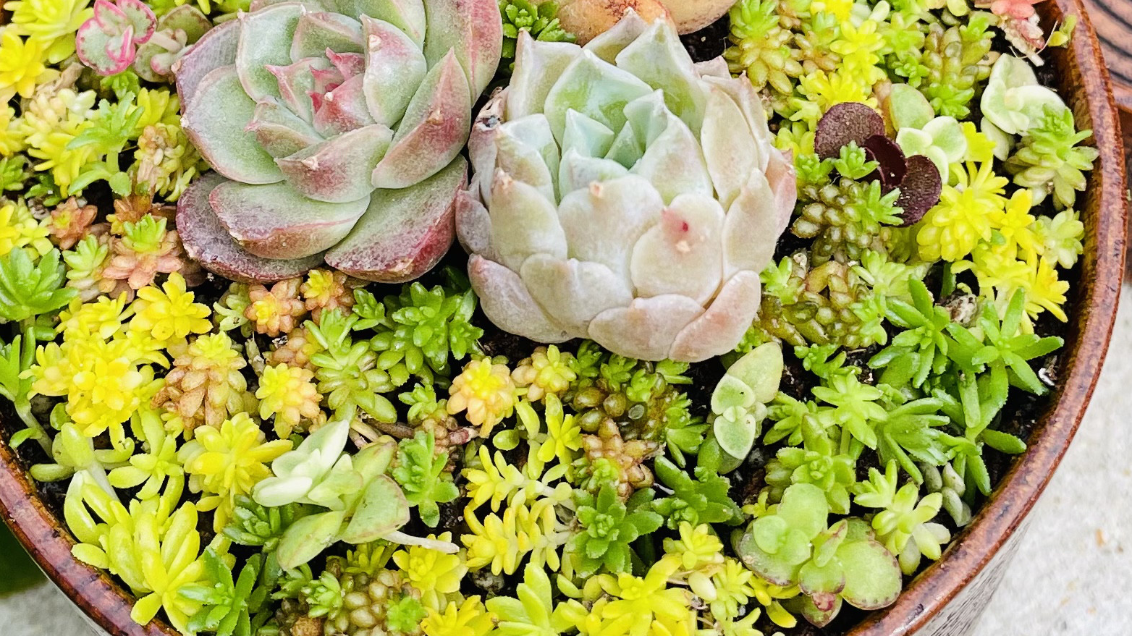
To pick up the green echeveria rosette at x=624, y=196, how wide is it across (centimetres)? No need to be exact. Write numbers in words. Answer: five centimetres
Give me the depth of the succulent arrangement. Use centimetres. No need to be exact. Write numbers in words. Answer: thirty centimetres
